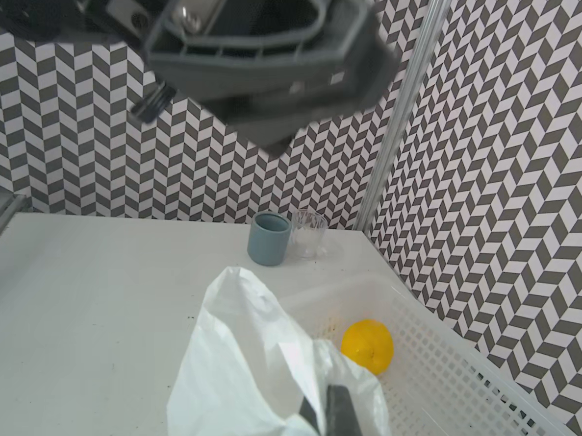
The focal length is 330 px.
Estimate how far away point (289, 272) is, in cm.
63.8
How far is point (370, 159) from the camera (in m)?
0.807
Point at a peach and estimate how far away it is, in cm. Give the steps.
Position in the image: (367, 346)
Edge pixels: (347, 329), (392, 358)
Apparent span = sqrt((392 - 347)**2 + (358 - 329)**2) = 54 px
True span ~ 7.2 cm
Distance = focal length * true span / apparent span = 330 * 7.2 / 54 = 44.0 cm
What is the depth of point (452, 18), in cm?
63.5
